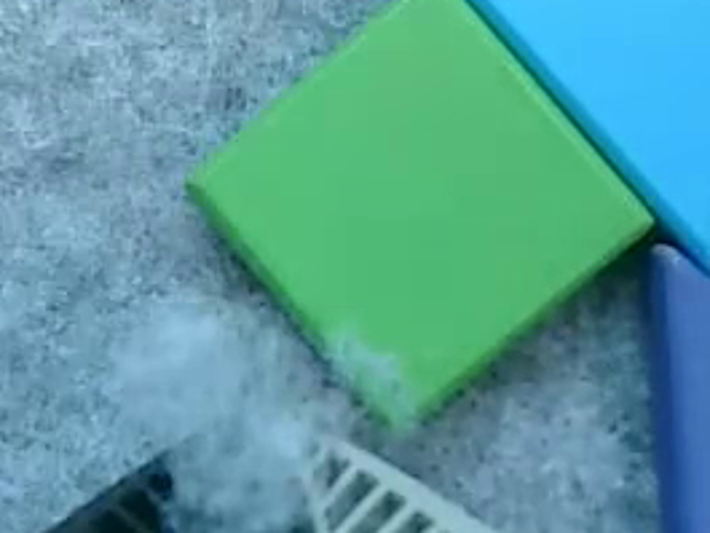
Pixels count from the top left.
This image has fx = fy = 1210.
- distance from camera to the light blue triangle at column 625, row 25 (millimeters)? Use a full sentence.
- Measured from the camera, the light blue triangle at column 625, row 25 is 121 millimeters away.
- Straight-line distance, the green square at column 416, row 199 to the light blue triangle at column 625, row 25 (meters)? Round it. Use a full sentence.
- The green square at column 416, row 199 and the light blue triangle at column 625, row 25 sit about 0.03 meters from each other.
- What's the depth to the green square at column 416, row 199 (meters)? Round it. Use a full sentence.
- The estimated depth of the green square at column 416, row 199 from the camera is 0.12 meters.
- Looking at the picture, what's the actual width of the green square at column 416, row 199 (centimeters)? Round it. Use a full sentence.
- Width-wise, the green square at column 416, row 199 comes in at 3 centimeters.
